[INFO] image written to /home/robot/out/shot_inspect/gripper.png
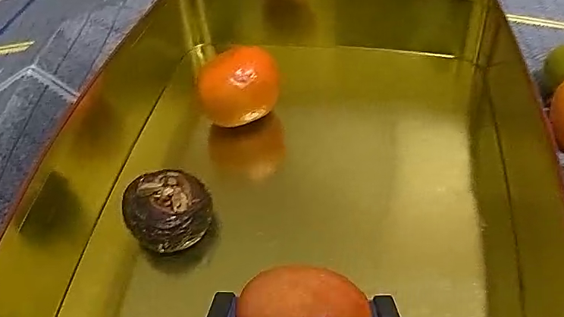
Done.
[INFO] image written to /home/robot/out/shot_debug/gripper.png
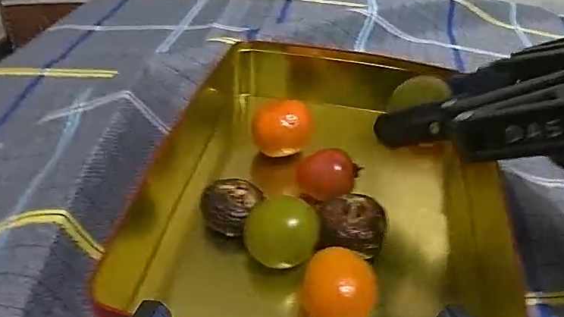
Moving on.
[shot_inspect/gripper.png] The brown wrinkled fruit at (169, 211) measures 3.4 cm across.
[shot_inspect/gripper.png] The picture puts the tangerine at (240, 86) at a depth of 19.7 cm.
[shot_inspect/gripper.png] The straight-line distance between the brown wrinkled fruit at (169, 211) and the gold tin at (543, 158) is 13.3 cm.
